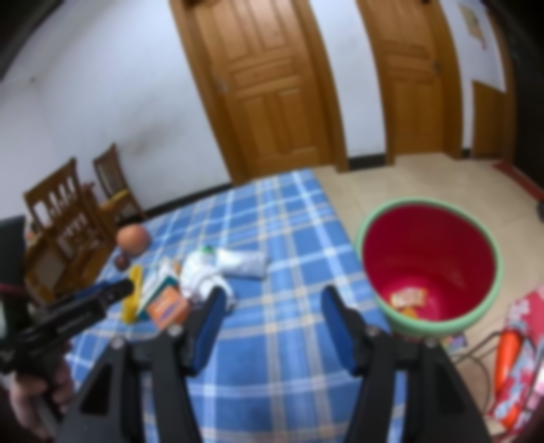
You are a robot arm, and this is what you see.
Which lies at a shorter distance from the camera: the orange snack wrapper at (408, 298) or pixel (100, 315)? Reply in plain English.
Between the orange snack wrapper at (408, 298) and pixel (100, 315), the one more in the foreground is pixel (100, 315).
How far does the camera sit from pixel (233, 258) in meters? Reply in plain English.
Pixel (233, 258) has a depth from the camera of 0.261 m.
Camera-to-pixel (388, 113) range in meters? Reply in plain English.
Pixel (388, 113) sits 1.257 m from the camera.
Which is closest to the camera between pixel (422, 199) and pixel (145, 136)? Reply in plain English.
Measured from the camera, the closer of pixel (422, 199) and pixel (145, 136) is pixel (422, 199).
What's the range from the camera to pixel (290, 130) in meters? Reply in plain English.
Measured from the camera, pixel (290, 130) is 1.628 m away.
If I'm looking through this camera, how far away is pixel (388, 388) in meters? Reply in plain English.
The camera is separated from pixel (388, 388) by 0.045 m.
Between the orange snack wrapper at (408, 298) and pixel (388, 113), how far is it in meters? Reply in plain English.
Going straight from pixel (388, 113) to the orange snack wrapper at (408, 298) covers 1.536 m.
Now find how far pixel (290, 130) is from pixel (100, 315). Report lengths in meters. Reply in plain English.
The distance of pixel (100, 315) from pixel (290, 130) is about 1.821 m.
